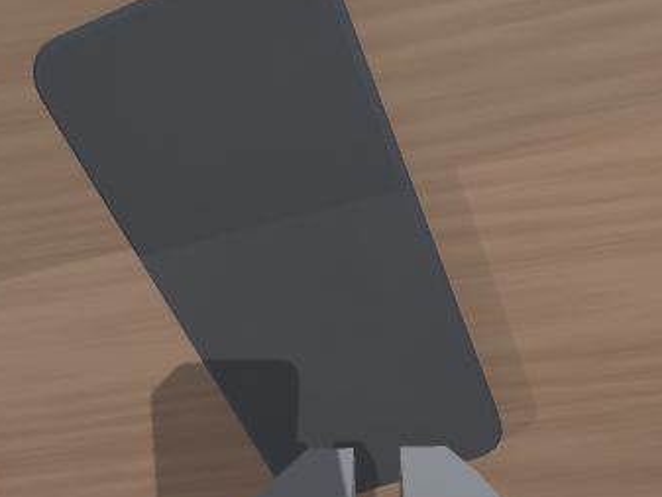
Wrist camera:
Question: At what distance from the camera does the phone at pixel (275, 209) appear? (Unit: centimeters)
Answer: 15.7

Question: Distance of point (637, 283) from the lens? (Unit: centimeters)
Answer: 16.8

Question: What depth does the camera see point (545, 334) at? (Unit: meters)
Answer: 0.176

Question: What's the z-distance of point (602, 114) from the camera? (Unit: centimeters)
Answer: 15.0

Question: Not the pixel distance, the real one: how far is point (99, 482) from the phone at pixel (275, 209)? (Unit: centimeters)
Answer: 12.0

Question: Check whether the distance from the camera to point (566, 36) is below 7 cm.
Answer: no

